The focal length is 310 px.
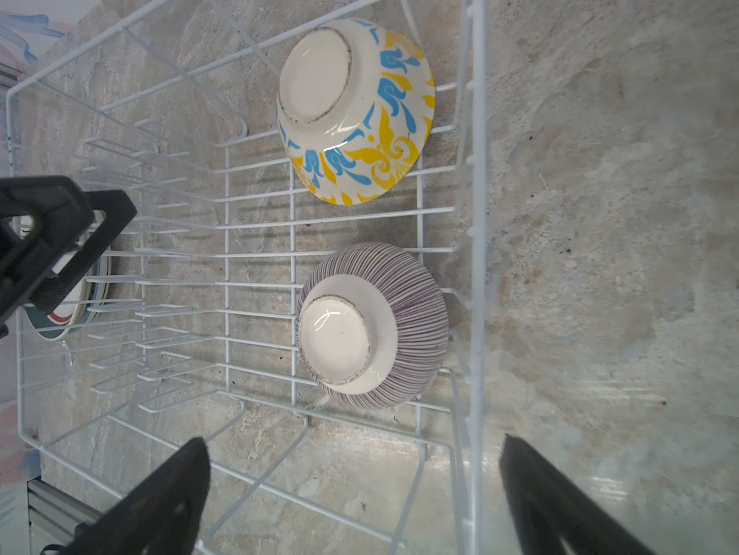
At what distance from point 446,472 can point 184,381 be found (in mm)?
308

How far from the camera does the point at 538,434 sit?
0.699ft

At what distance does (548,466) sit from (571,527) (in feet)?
0.043

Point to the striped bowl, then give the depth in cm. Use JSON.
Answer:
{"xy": [370, 326], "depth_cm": 17.3}

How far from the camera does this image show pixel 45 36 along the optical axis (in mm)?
496

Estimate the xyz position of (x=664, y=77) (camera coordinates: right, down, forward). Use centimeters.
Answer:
(16.5, -10.5, 18.4)

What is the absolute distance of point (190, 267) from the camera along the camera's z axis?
357 mm

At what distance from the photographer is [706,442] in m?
0.180

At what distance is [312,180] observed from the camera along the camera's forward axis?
0.738 ft

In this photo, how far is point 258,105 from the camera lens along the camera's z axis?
309mm

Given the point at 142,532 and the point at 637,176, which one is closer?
the point at 142,532

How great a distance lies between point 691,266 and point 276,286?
0.928 ft

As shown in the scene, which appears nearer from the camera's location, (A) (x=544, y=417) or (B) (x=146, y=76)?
(A) (x=544, y=417)

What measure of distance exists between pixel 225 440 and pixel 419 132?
34.8 cm

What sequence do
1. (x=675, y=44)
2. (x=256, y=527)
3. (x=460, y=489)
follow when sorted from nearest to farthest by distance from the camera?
(x=675, y=44)
(x=460, y=489)
(x=256, y=527)

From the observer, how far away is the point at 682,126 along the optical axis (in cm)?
18.1

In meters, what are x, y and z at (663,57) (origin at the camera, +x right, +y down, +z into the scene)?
(0.165, -0.116, 0.184)

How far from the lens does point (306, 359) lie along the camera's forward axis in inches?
7.35
